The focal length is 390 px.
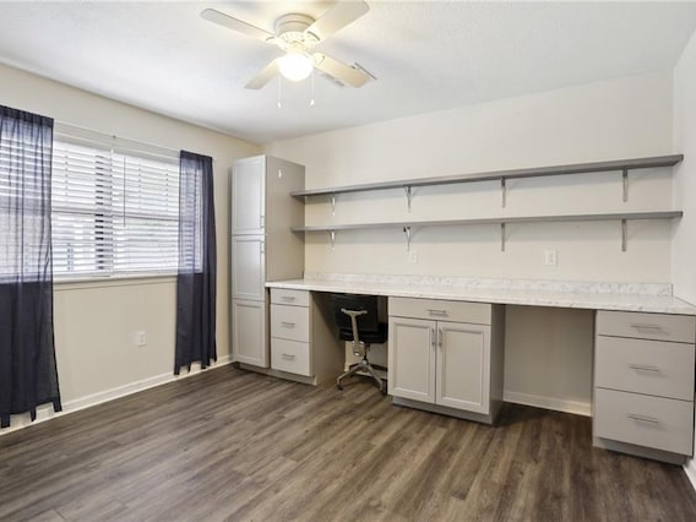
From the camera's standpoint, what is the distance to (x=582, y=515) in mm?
1796

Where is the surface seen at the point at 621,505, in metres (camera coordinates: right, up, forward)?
(1.27, -1.13, 1.87)

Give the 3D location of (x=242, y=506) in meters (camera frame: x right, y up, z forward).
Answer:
(-0.49, -1.14, 1.81)

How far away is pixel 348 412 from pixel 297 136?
2.79 m

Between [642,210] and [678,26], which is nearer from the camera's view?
[678,26]

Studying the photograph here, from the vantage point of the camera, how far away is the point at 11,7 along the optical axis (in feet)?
6.24

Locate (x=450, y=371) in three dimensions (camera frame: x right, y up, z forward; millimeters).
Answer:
(704, -767, 2749)

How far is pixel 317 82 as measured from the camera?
280 centimetres

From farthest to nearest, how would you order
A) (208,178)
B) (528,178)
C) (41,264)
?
(208,178)
(528,178)
(41,264)

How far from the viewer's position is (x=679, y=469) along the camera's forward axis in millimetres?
2172

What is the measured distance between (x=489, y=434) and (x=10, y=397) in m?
3.08

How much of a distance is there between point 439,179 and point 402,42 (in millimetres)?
1136

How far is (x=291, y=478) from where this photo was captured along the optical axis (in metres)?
2.04

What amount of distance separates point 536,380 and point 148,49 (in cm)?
348

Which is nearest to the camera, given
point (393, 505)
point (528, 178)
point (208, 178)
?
point (393, 505)

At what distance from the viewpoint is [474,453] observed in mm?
2323

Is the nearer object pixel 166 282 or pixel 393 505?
pixel 393 505

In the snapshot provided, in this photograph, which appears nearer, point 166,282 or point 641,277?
point 641,277

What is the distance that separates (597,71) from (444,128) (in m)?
1.11

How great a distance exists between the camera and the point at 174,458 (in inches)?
87.2

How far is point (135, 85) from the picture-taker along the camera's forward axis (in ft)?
9.12

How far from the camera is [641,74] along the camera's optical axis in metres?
2.69

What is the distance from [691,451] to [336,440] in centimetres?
190
